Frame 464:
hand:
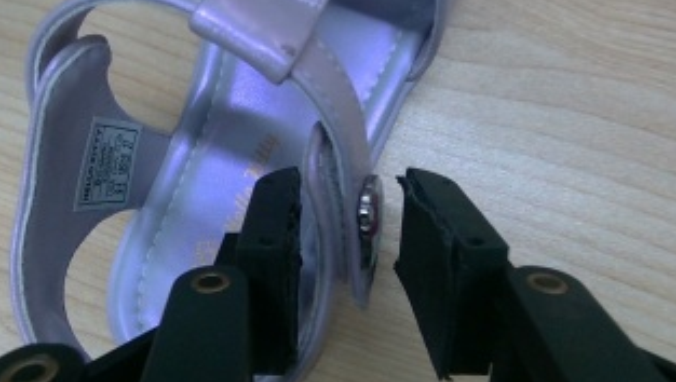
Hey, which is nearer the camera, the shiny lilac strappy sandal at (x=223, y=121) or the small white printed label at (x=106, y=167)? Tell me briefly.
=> The small white printed label is in front.
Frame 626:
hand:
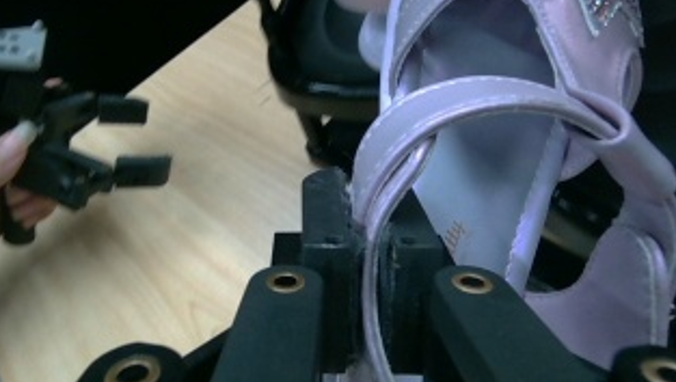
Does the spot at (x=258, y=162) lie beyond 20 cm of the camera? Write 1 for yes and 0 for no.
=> 1
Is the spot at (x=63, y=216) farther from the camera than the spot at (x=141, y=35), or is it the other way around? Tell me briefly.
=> Looks like the spot at (x=141, y=35).
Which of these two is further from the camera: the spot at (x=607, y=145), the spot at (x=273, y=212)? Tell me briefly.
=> The spot at (x=273, y=212) is deeper.
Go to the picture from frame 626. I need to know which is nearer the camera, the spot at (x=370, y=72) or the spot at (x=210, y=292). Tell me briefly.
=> The spot at (x=370, y=72) is closest.
